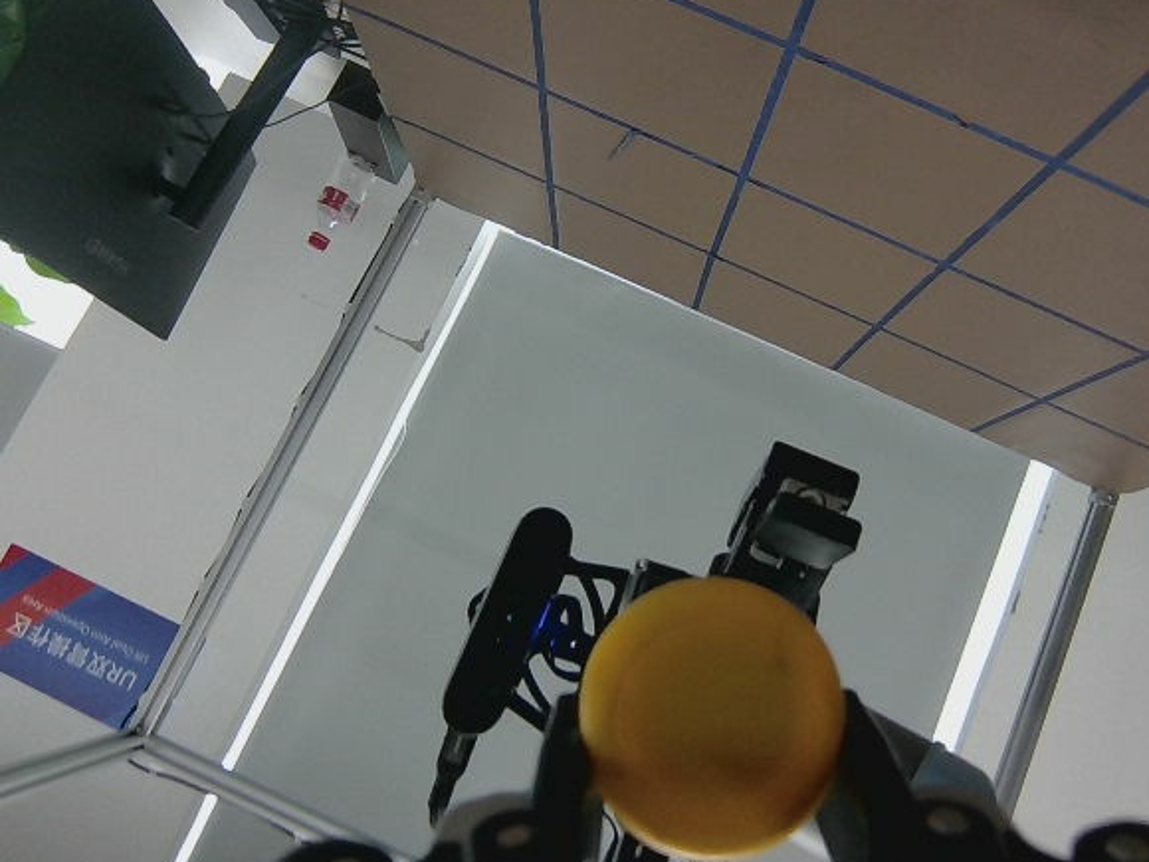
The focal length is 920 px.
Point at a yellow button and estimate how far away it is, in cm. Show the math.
Pixel: (710, 684)
Edges: (677, 584), (750, 855)
Apparent span = √((750 - 677)² + (855 - 584)²) = 281 px
True span ≈ 4.2 cm
Depth = focal length × true span / apparent span = 920 × 4.2 / 281 = 13.8 cm
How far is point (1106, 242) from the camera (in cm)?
83.0
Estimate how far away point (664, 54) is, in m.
0.84
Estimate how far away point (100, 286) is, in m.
1.14
